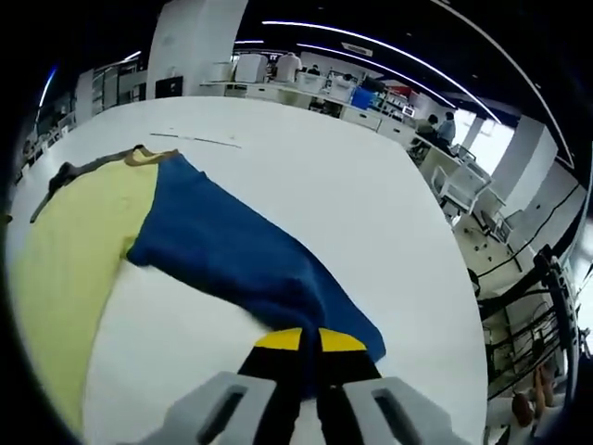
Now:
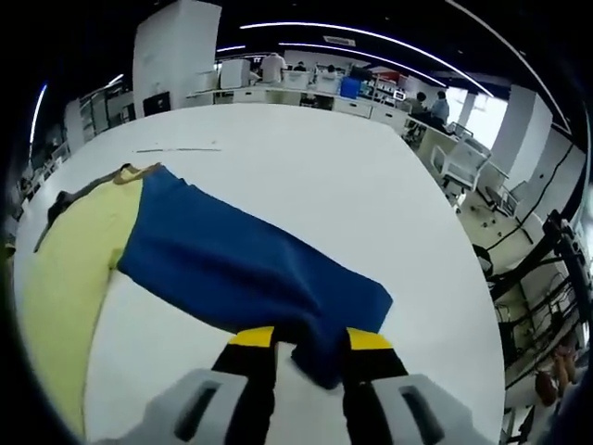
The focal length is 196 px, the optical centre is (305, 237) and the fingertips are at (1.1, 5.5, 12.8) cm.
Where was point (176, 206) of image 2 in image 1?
[197, 199]
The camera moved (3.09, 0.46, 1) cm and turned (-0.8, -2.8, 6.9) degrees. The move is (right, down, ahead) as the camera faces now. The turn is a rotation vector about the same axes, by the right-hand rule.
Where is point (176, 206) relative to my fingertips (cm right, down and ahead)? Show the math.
Same point in image 1: (197, 199)
Lens distortion: too large to triangulate
Depth ≈ 19.2 cm
Right of the camera ≈ -15.2 cm
Down from the camera ≈ -3.7 cm
From the fingertips = (right, down, depth) − fingertips = (-15.2, -3.7, 19.2) − (1.1, 5.5, 12.8) = (-16.3, -9.2, 6.4) cm
Is that point where the fingertips would close? no
